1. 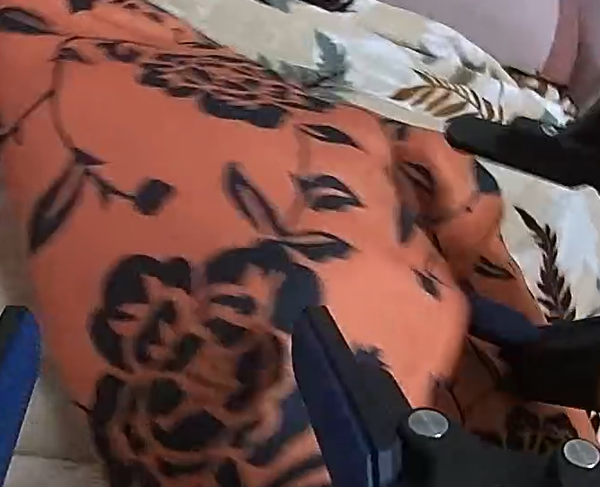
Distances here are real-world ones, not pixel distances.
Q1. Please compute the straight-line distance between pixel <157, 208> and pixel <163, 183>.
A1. 0.9 cm.

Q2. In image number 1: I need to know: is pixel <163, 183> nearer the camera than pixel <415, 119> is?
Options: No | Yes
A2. Yes

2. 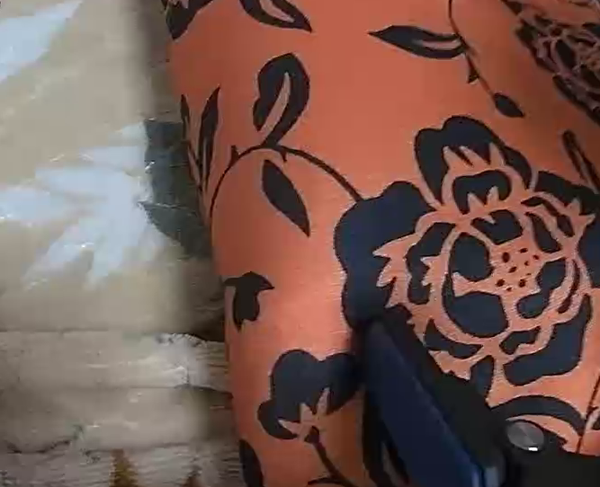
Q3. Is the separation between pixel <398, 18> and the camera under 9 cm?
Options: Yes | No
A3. No

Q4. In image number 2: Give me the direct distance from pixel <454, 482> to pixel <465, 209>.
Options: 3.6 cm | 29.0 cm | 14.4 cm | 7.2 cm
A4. 7.2 cm

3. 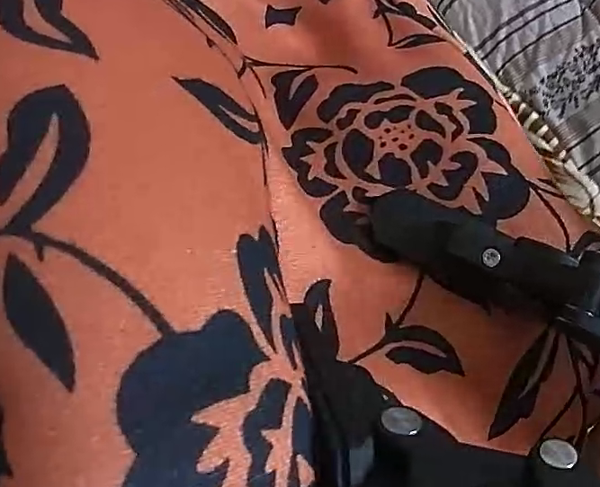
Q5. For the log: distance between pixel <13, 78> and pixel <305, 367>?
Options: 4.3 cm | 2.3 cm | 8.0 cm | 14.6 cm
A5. 8.0 cm

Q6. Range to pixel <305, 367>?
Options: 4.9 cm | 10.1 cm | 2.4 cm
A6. 10.1 cm

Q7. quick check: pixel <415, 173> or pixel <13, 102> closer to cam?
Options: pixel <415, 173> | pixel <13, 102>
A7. pixel <13, 102>

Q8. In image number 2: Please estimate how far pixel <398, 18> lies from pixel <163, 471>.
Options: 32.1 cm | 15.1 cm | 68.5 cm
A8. 15.1 cm

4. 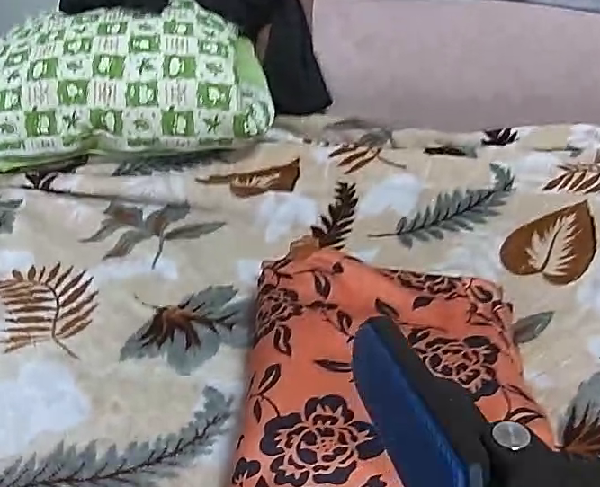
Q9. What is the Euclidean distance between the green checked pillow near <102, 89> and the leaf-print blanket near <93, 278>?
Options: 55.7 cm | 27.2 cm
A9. 27.2 cm

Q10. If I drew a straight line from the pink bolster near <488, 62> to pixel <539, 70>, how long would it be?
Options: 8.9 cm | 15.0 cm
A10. 8.9 cm

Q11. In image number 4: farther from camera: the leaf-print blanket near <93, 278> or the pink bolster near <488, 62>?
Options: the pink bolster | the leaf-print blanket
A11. the pink bolster

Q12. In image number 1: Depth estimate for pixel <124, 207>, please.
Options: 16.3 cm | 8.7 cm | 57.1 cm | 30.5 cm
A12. 16.3 cm

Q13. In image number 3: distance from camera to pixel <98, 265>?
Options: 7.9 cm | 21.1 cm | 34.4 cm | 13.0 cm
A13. 7.9 cm

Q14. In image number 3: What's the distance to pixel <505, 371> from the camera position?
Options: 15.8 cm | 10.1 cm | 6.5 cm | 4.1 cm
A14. 15.8 cm

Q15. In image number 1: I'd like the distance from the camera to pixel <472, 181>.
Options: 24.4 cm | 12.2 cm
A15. 24.4 cm

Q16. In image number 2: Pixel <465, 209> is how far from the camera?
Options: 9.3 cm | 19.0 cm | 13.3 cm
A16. 13.3 cm

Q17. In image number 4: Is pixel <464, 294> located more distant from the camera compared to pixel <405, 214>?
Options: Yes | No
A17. No

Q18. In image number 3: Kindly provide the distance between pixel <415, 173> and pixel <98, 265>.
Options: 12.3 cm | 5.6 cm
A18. 12.3 cm

